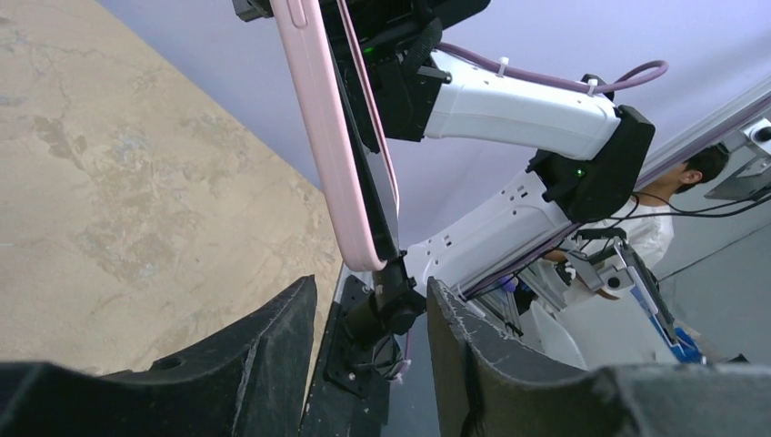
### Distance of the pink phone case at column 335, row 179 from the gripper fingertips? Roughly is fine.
around 5 cm

